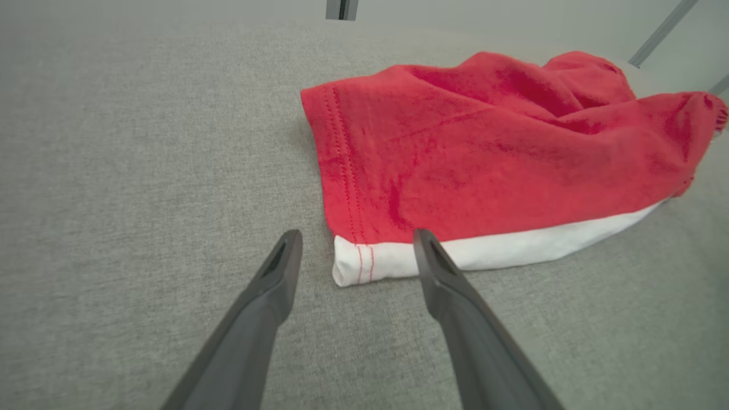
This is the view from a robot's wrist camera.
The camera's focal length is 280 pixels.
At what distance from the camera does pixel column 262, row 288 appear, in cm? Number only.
7.6
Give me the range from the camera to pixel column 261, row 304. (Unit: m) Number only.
0.073
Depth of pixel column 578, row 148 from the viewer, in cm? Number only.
15.3
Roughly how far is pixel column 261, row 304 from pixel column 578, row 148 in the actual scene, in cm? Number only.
17.7
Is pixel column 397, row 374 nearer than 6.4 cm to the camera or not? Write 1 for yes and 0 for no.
0
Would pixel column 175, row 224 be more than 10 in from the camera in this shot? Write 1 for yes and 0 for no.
0
